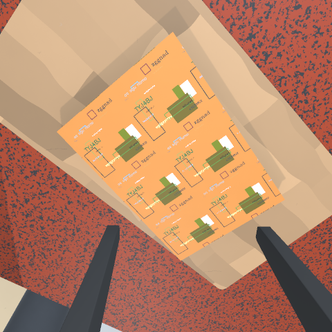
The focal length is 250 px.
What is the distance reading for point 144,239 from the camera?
0.315 meters

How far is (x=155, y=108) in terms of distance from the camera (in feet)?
0.776

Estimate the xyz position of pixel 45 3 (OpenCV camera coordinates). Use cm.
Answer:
(-10.4, -14.0, 21.3)

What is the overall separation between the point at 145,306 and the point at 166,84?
0.308 metres

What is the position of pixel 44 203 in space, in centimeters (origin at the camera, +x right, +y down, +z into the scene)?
(-14.4, 4.4, 29.1)

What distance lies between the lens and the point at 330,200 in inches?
11.82

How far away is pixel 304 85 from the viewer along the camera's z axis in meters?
0.249

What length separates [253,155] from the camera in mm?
259

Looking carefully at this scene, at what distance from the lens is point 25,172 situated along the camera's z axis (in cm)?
27.5

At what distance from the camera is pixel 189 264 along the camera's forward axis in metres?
0.332

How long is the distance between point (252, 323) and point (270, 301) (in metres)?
0.051

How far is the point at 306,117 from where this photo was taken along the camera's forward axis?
0.262 meters

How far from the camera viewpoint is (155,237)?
1.029 ft

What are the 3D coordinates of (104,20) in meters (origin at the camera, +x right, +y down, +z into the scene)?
(-0.055, -0.128, 0.220)

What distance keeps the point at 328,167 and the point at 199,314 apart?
0.267m
